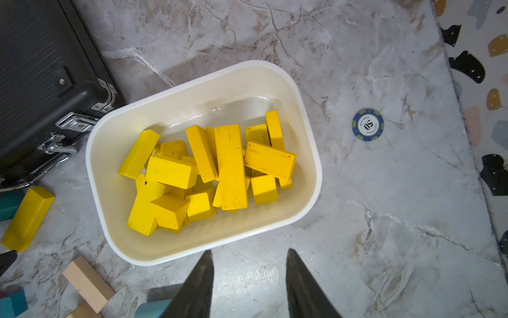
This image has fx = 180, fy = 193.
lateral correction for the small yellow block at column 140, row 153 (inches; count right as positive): -5
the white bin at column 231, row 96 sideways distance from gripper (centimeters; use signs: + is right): -3
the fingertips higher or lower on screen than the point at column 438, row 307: higher
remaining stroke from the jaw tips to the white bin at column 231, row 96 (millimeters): 183
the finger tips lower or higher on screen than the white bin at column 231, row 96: lower
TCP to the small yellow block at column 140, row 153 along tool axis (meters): 0.14
